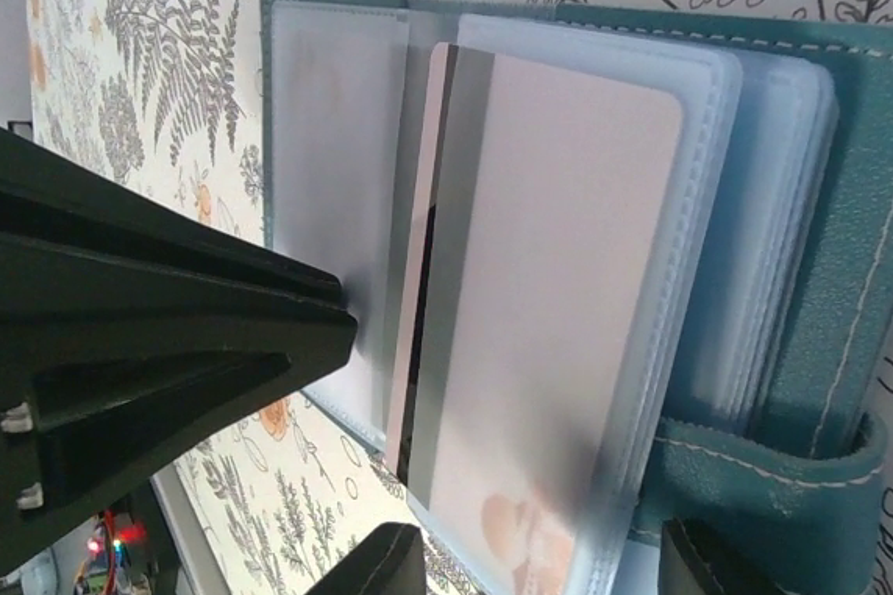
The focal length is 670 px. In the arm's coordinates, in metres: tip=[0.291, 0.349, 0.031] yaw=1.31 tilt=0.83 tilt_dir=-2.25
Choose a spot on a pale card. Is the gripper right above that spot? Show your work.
Pale card: pixel (544, 281)
Spot straight below the gripper: (578, 543)
Offset right in the picture ≈ -0.006 m
Offset up in the picture ≈ 0.039 m
Picture right, in the arm's axes = (cos(yaw), sin(yaw)) = (cos(1.31), sin(1.31)) = (0.258, 0.966)
Picture up, in the arm's axes = (-sin(yaw), cos(yaw)) = (-0.966, 0.258)
Move = offset right × picture right + offset up × picture up = -0.006 × (0.258, 0.966) + 0.039 × (-0.966, 0.258) = (-0.039, 0.004) m
Target = tip + move = (0.291, 0.349) + (-0.039, 0.004) = (0.252, 0.353) m
Distance to move = √((-0.039)² + 0.004²) = 0.039 m
Lined up (within 0.02 m)? 0.039 ≥ 0.02, so no
